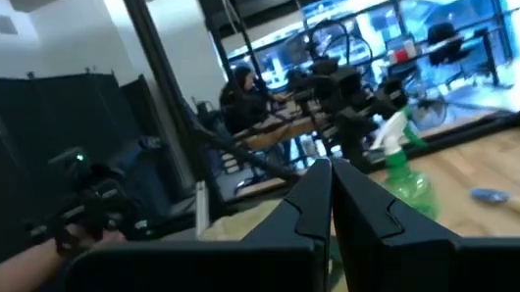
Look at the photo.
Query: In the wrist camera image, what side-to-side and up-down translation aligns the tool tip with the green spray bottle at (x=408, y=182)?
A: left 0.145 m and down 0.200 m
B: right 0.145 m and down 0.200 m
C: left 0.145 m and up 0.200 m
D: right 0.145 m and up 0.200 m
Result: B
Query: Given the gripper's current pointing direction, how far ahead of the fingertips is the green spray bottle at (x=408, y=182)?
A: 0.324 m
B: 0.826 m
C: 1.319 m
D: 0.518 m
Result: A
